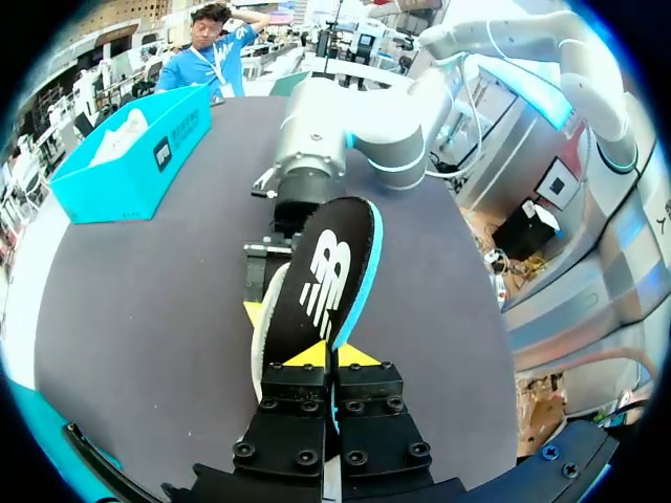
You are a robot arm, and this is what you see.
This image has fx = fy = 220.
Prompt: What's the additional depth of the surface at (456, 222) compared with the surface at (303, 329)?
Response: About 31.1 cm

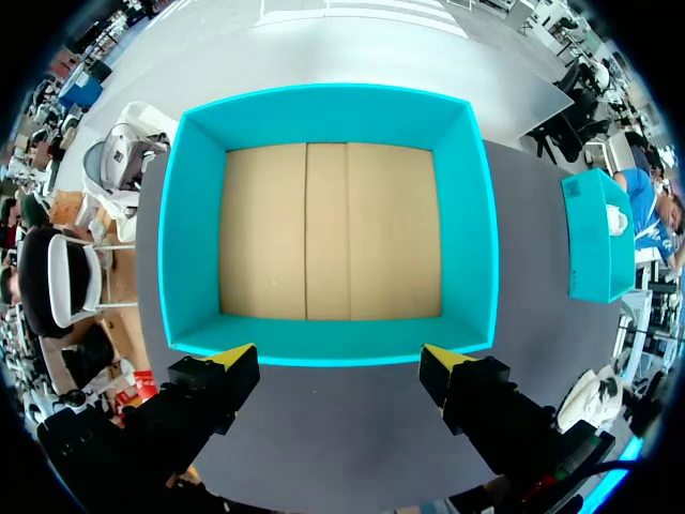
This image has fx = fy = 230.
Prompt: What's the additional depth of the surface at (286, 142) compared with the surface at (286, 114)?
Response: About 8.0 cm

